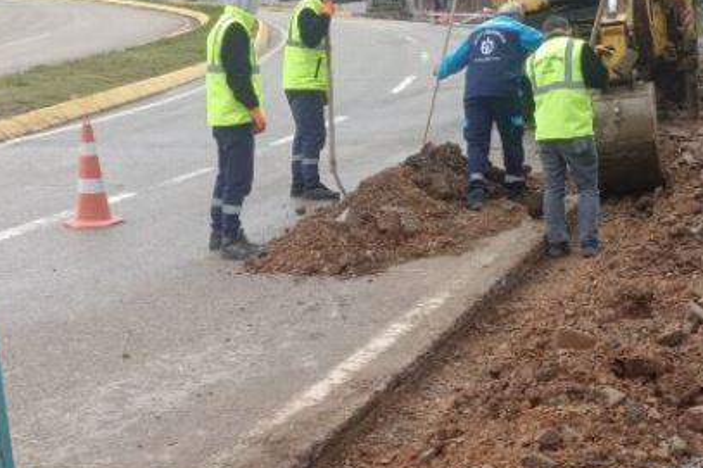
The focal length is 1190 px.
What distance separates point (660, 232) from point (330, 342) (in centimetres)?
327

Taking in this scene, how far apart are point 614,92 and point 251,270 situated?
11.5 feet

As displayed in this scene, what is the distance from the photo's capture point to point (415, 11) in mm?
56431

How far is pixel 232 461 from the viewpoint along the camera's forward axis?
15.5 feet

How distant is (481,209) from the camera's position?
9.42 metres

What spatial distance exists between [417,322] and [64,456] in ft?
7.67

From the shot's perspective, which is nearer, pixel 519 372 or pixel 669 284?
pixel 519 372

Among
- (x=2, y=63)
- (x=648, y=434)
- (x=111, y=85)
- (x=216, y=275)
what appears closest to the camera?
(x=648, y=434)

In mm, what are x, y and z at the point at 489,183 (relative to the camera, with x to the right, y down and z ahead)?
(1170, -423, 10058)

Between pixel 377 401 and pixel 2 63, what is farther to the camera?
pixel 2 63

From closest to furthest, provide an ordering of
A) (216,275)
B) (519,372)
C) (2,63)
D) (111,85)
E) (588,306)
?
1. (519,372)
2. (588,306)
3. (216,275)
4. (111,85)
5. (2,63)

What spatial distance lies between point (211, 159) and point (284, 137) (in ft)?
6.22

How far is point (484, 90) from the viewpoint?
9.62 metres

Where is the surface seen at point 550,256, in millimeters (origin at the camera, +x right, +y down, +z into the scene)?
(1445, 163, 8619)

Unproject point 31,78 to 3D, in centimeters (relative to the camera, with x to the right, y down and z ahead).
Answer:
(-536, -261, 2032)

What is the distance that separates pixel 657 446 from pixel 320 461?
4.40 ft

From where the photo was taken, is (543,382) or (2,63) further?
(2,63)

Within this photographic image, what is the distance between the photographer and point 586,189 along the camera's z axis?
334 inches

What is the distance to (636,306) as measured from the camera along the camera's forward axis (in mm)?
6637

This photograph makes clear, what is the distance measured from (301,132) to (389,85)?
10.6m

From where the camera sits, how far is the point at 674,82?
13.9 metres

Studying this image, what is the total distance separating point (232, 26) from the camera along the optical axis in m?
8.45

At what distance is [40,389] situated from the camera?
5.74m
